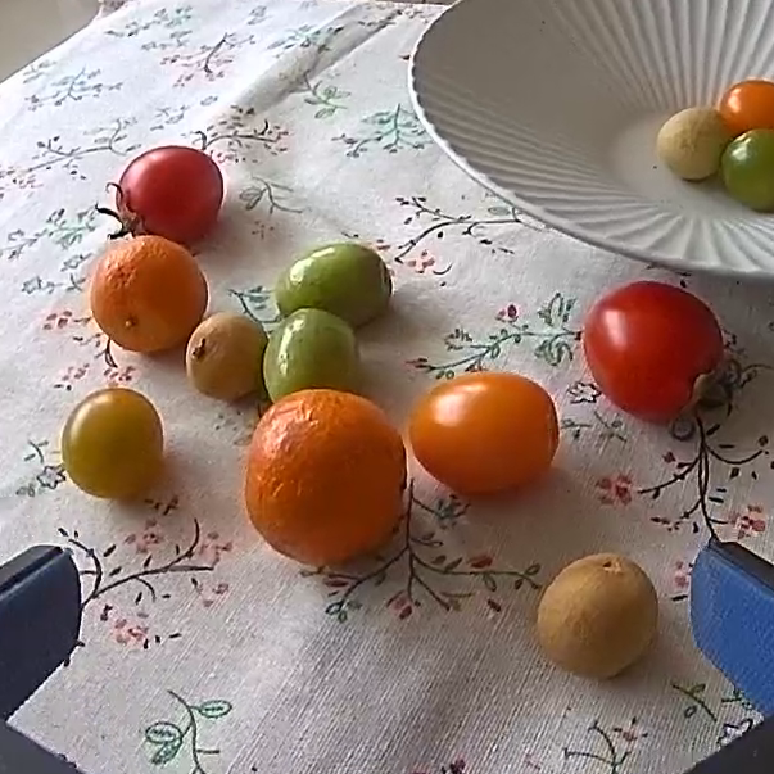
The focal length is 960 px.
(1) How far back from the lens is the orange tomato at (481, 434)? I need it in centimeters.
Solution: 22.5 cm
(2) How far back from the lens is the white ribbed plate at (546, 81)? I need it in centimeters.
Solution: 34.3 cm
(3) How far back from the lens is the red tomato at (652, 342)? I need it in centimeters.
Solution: 23.6 cm
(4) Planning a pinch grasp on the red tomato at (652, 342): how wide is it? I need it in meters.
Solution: 0.036 m
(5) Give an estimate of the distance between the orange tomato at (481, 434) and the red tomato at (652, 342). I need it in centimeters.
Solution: 5.1 cm
